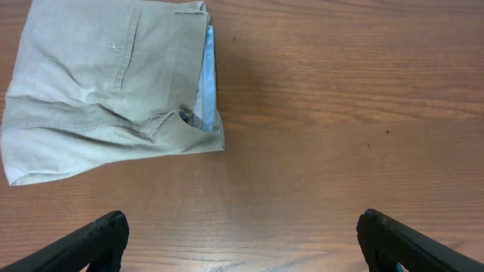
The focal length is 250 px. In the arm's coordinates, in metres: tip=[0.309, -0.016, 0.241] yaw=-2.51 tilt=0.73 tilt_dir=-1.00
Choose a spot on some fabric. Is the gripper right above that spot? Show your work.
Fabric: at (100, 98)
Going straight down, the gripper lands at: (232, 209)
Error right in the image ≈ -0.190 m
Error up in the image ≈ 0.147 m
Image right, in the arm's axes = (cos(yaw), sin(yaw)) = (cos(-2.51), sin(-2.51)) = (-0.807, -0.590)
Image up, in the arm's axes = (-sin(yaw), cos(yaw)) = (0.590, -0.807)
Move = error right * image right + error up * image up = -0.190 * (-0.807, -0.590) + 0.147 * (0.590, -0.807) = (0.240, -0.007) m
New position = tip + move = (0.309, -0.016) + (0.240, -0.007) = (0.549, -0.023) m
Length of the move = sqrt(0.240^2 + (-0.007)^2) = 0.240 m
Lined up (within 0.02 m)? 0.240 >= 0.02, so no
